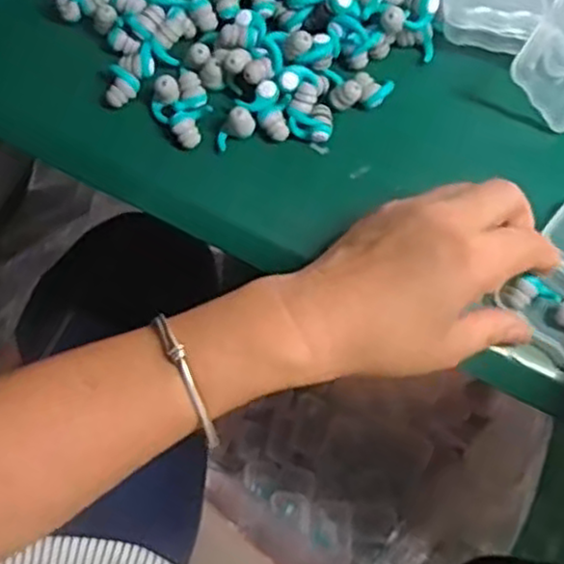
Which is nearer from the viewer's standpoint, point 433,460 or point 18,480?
point 18,480

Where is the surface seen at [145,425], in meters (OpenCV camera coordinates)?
(-0.058, 0.059, 0.300)

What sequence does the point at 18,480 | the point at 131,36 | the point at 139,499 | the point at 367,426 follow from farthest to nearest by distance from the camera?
1. the point at 367,426
2. the point at 139,499
3. the point at 131,36
4. the point at 18,480

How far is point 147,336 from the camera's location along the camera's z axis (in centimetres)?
30.5

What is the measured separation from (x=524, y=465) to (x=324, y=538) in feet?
0.631

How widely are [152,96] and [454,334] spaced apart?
194 millimetres

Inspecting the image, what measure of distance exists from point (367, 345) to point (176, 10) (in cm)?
21.0

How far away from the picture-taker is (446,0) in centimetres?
38.5

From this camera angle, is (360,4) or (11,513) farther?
(360,4)

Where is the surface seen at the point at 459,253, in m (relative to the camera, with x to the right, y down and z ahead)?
(0.073, -0.013, 0.309)

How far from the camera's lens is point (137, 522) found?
20.23 inches

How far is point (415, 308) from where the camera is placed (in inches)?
12.19

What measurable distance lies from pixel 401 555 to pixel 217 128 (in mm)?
406

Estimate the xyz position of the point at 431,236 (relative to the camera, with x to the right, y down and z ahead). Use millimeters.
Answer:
(63, -20, 316)

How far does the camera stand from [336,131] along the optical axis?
397 millimetres

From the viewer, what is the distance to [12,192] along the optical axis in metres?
0.978

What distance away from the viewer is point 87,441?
29.0 centimetres

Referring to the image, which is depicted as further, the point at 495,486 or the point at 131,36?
the point at 495,486

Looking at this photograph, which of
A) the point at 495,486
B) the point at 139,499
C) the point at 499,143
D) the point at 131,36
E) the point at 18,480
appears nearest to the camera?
the point at 18,480

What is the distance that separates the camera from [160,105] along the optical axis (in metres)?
0.370

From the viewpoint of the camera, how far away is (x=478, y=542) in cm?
68.8

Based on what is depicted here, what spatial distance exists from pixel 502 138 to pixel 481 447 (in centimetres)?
31.9

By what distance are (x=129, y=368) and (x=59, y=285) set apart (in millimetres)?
332
